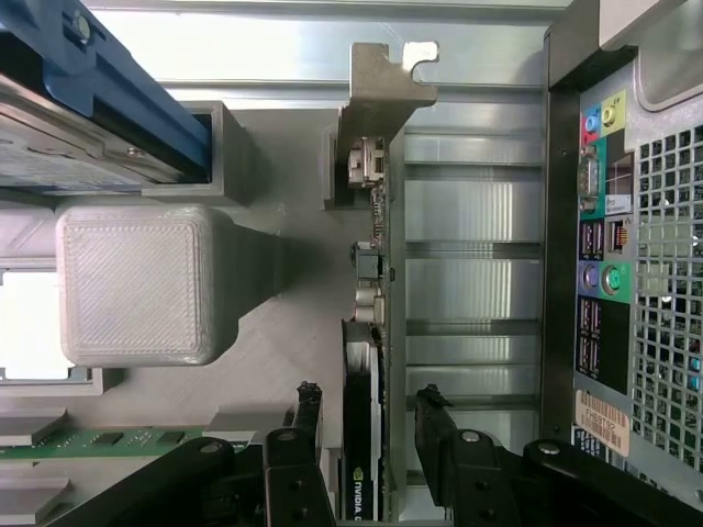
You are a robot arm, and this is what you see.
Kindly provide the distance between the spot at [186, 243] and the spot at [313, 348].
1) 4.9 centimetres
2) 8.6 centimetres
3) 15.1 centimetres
3) 15.1 centimetres
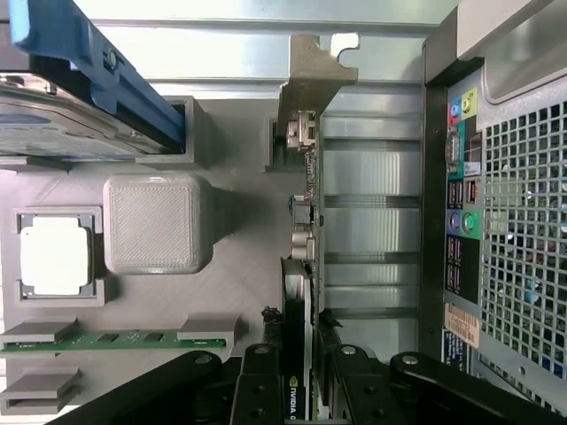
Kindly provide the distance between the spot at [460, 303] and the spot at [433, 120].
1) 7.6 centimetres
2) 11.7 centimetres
2) 11.7 centimetres
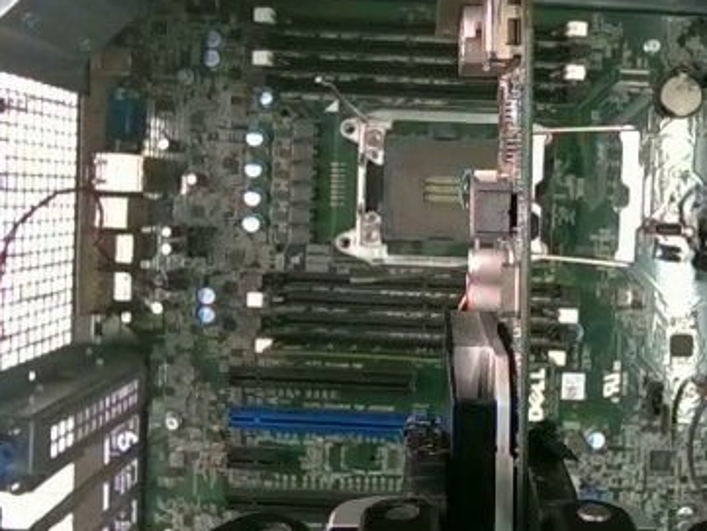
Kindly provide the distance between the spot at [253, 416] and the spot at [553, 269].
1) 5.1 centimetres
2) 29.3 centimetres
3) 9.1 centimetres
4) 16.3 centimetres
4) 16.3 centimetres
